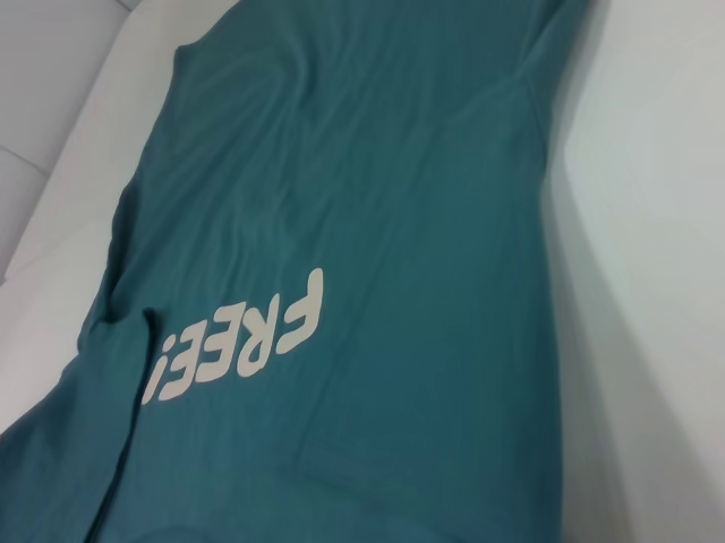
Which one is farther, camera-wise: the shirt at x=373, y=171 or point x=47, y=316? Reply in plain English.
That would be point x=47, y=316.
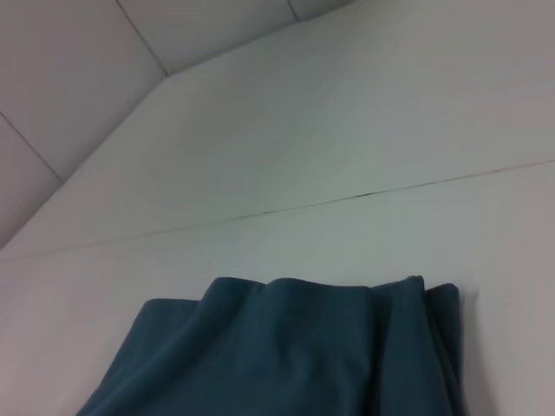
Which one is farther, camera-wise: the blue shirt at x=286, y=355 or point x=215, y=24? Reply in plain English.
That would be point x=215, y=24.
